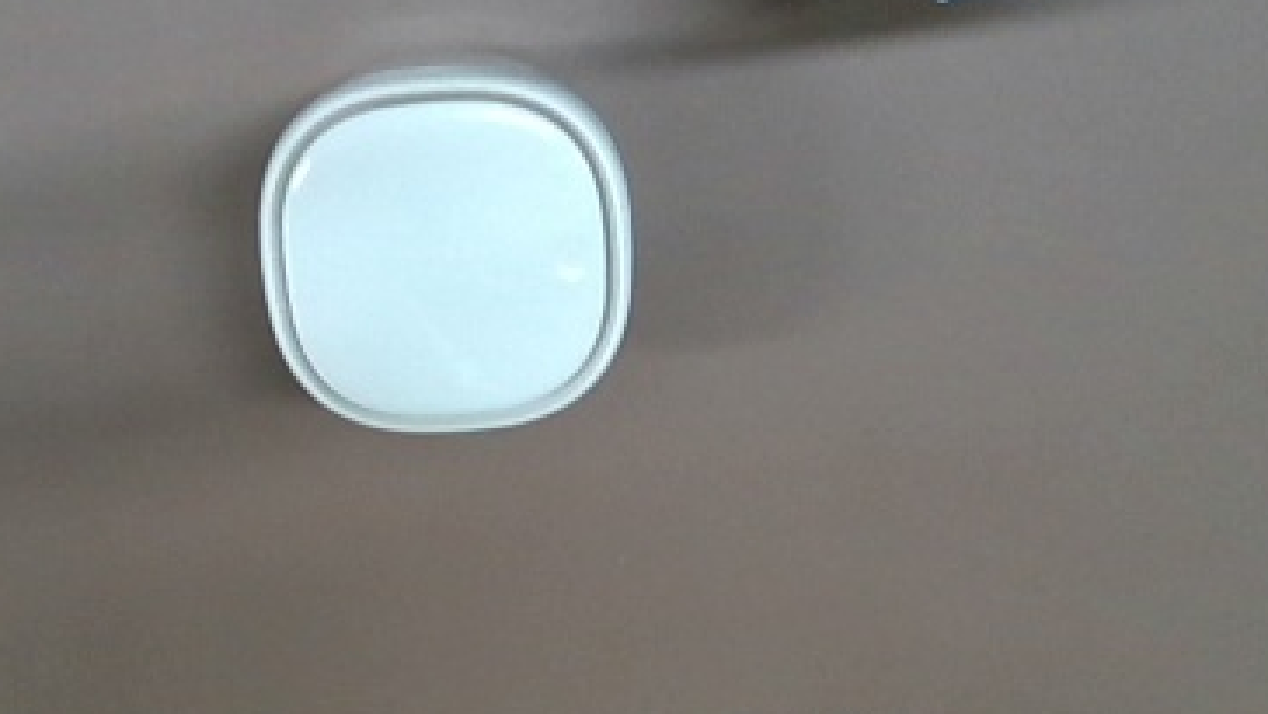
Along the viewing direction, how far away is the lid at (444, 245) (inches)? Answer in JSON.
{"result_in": 18.8}
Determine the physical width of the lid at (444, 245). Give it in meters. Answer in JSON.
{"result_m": 0.134}
